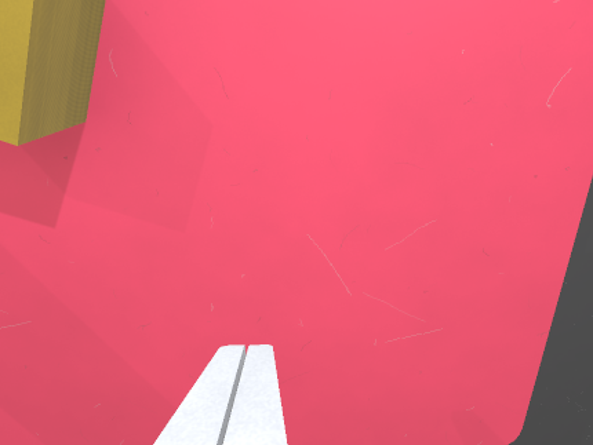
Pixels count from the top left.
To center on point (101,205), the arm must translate left.
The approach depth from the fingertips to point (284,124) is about 13.2 centimeters.
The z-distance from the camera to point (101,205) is 22.6 centimeters.
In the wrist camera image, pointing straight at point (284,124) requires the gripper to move up.
